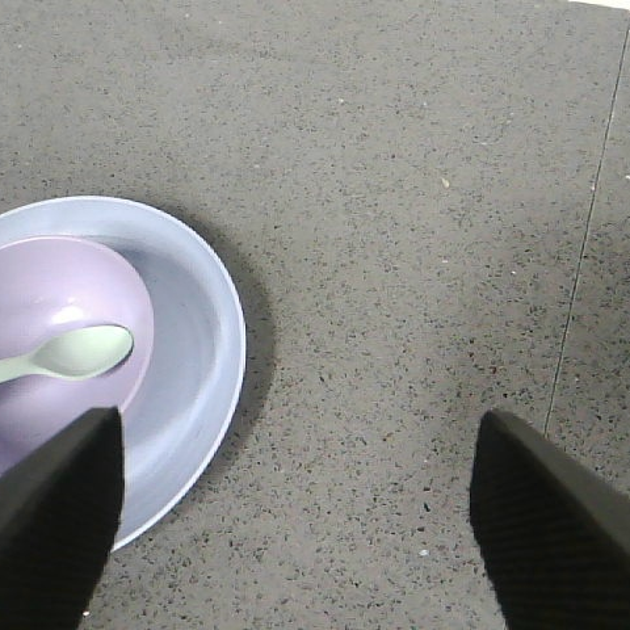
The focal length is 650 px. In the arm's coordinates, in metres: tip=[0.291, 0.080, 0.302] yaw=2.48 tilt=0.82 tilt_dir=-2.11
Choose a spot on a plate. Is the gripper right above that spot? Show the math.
Plate: at (192, 356)
Where the gripper would land: (348, 547)
Gap right in the image ≈ -0.087 m
Gap up in the image ≈ 0.101 m
Image right, in the arm's axes = (cos(yaw), sin(yaw)) = (cos(2.48), sin(2.48)) = (-0.789, 0.614)
Image up, in the arm's axes = (-sin(yaw), cos(yaw)) = (-0.614, -0.789)
Move = gap right * image right + gap up * image up = -0.087 * (-0.789, 0.614) + 0.101 * (-0.614, -0.789) = (0.007, -0.133) m
Goal = tip + move = (0.291, 0.080) + (0.007, -0.133) = (0.298, -0.053) m
Length of the move = sqrt(0.007^2 + (-0.133)^2) = 0.133 m
Lined up (within 0.02 m)? 0.133 >= 0.02, so no
